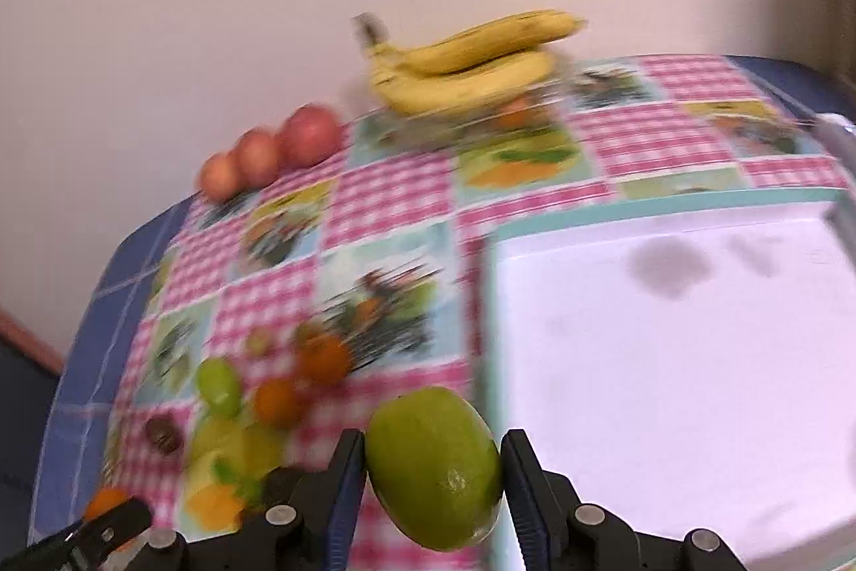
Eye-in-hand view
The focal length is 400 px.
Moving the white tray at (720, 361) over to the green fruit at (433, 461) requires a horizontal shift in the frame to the left.
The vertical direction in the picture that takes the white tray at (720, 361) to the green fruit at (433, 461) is down.
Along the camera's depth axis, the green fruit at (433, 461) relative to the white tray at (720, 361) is closer.
